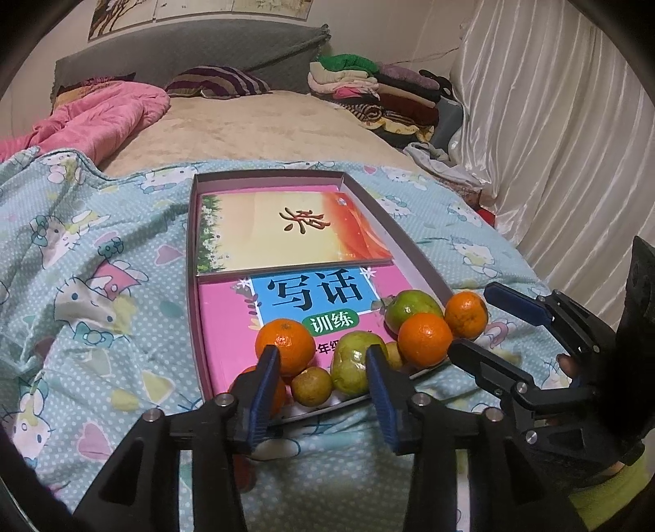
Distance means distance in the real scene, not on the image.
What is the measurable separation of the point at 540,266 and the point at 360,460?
5.159 feet

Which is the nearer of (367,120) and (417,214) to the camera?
(417,214)

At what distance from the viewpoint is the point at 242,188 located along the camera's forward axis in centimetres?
30.7

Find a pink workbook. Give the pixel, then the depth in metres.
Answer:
(315, 299), 0.221 metres

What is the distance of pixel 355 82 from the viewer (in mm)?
1182

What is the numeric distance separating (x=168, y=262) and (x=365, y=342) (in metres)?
0.19

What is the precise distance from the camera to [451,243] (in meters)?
0.34

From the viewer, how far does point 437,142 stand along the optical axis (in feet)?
4.75

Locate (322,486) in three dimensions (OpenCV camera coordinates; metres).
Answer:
(-0.002, 0.127, 0.123)

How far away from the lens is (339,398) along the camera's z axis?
15.3 centimetres

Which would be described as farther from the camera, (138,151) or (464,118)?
(464,118)

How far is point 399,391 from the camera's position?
0.08m

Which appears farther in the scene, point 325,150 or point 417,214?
point 325,150

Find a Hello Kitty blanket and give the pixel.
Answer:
(102, 287)

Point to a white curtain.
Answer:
(553, 123)

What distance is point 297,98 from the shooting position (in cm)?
111.3

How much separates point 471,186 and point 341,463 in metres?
1.48

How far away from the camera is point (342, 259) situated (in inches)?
9.92

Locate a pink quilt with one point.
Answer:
[102, 119]

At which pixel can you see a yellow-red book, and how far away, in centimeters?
(287, 229), 26.4 centimeters

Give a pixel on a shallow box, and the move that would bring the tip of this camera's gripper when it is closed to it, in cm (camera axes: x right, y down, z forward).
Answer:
(414, 250), offset (10.0, -7.5, 13.8)

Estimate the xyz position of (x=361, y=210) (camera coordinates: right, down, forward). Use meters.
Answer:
(0.049, -0.103, 0.330)

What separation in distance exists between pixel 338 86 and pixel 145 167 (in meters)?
1.41
